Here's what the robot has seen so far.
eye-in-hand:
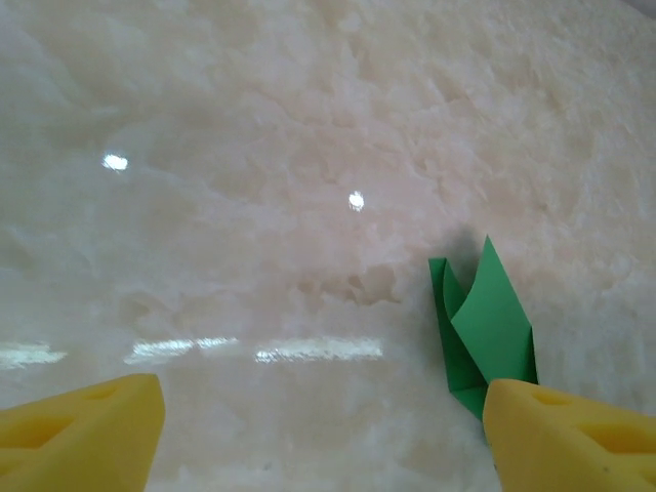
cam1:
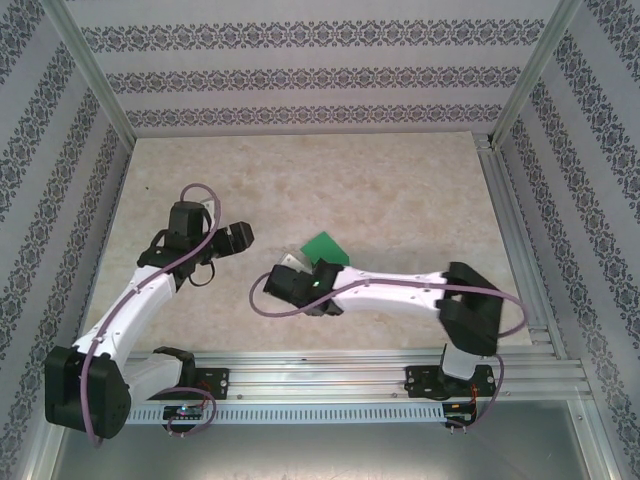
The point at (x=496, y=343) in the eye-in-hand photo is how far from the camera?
Around 28.9 cm.

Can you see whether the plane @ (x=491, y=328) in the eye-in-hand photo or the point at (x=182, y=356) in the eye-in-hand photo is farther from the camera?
The plane @ (x=491, y=328) in the eye-in-hand photo is more distant.

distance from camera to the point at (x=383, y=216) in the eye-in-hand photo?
That's 28.9 cm.

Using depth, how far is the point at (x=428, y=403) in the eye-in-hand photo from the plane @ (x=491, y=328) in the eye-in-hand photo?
Best guess: 6.9 cm.

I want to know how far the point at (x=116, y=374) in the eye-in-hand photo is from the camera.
19.3 cm, roughly.

